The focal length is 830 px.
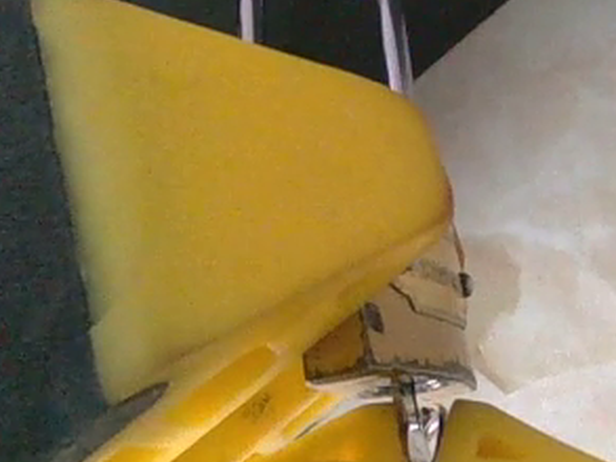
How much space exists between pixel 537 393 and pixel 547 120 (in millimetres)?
52

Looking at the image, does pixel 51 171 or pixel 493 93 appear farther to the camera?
pixel 493 93

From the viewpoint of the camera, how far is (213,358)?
6.0cm

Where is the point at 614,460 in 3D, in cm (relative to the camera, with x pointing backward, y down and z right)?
(-13.9, 3.9, 5.2)

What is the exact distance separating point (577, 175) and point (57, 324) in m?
0.118

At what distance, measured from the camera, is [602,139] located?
148 mm

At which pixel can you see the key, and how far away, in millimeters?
(415, 410), 88 millimeters

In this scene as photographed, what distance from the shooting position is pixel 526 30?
16.5 cm

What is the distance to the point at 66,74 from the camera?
58 millimetres

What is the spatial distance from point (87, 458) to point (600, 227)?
0.112 m

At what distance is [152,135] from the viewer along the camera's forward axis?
6.1 centimetres

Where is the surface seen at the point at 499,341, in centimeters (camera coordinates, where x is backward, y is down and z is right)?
(-16.1, 2.1, 3.7)

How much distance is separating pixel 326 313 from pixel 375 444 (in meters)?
0.015

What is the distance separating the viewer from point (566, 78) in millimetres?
156

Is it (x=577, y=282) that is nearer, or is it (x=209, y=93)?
(x=209, y=93)

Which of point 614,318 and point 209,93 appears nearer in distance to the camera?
point 209,93

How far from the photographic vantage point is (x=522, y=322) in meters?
0.157

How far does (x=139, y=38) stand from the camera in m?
0.063
